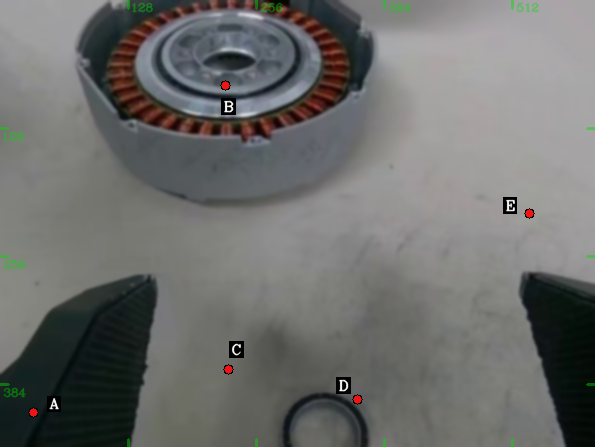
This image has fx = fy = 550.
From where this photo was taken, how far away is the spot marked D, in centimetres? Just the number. 13.0
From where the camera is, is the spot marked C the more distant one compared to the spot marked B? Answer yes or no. no
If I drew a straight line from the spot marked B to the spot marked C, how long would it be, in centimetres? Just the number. 8.6
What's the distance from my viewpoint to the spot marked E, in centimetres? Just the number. 17.2
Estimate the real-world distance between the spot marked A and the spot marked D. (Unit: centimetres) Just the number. 8.6
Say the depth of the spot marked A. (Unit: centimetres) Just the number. 5.8
